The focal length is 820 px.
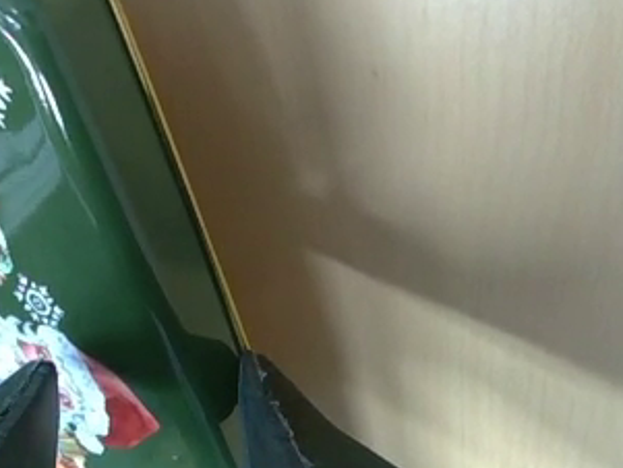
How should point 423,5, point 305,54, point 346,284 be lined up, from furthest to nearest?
point 346,284 > point 305,54 > point 423,5

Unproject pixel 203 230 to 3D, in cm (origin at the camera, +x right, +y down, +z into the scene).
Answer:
(-1.9, -0.1, 14.4)

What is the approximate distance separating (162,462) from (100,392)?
0.019 metres

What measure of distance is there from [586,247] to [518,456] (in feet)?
0.191

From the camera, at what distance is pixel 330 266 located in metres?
0.169

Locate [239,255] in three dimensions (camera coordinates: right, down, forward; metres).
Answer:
(-0.017, 0.005, 0.190)

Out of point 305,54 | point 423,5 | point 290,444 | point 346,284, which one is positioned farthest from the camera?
point 346,284

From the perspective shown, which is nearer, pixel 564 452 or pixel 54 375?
pixel 54 375

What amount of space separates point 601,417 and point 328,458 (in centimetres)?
6.9

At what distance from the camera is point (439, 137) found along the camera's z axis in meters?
0.131

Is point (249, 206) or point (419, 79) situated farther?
point (249, 206)

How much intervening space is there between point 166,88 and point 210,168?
2.0 cm

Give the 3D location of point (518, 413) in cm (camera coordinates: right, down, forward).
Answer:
(3.8, 3.4, 15.9)

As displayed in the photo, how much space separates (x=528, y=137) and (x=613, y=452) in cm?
6.2

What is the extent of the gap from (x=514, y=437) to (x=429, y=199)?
2.13 inches

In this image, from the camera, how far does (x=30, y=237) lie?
0.440 ft

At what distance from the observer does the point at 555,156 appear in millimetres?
120

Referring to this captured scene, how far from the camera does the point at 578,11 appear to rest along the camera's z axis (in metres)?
0.106

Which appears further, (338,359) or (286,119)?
(338,359)

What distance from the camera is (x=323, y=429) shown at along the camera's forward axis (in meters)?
0.105

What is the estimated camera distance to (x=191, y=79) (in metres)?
0.162

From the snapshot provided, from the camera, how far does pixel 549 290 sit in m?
0.136

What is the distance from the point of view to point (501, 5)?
11.2 centimetres
